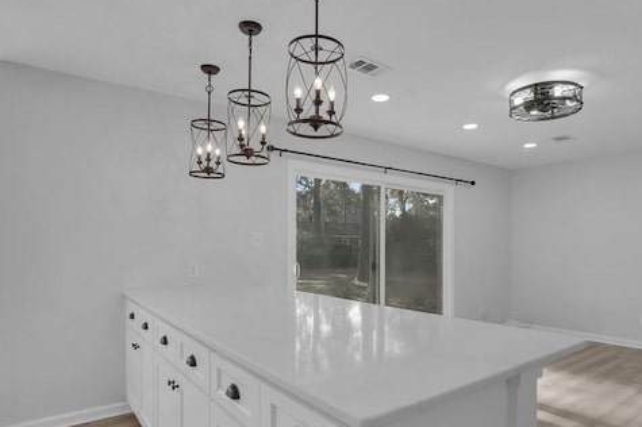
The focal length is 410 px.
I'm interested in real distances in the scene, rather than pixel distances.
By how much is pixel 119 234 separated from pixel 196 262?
0.60 meters

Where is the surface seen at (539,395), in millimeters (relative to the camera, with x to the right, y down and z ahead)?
(1800, 1495, 3216)

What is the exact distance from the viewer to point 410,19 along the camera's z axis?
7.33 feet

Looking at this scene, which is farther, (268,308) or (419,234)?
(419,234)

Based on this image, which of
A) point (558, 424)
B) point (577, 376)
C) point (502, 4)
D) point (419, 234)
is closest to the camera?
point (502, 4)

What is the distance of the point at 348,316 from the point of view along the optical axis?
1.84 meters

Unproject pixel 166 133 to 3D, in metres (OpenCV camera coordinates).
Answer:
(-1.20, -0.62, 3.40)

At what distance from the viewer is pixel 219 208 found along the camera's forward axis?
11.7ft

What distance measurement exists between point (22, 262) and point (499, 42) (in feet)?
10.9

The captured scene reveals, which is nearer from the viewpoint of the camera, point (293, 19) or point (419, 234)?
point (293, 19)

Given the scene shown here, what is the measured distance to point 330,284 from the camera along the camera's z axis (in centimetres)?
439

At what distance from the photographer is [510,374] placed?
1083mm

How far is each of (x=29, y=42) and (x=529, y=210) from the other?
5.96m

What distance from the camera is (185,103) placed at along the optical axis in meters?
3.50

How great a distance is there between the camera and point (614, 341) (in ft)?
16.2

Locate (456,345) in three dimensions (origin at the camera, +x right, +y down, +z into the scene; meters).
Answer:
(0.45, 0.44, 1.34)

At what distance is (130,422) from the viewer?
290cm

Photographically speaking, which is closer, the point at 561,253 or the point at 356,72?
the point at 356,72

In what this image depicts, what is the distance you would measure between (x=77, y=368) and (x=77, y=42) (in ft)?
7.02

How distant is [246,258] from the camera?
3.68m

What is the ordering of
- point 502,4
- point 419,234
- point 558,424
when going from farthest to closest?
point 419,234 > point 558,424 > point 502,4

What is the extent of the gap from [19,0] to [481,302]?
5.64 meters

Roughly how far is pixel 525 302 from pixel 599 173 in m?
2.05
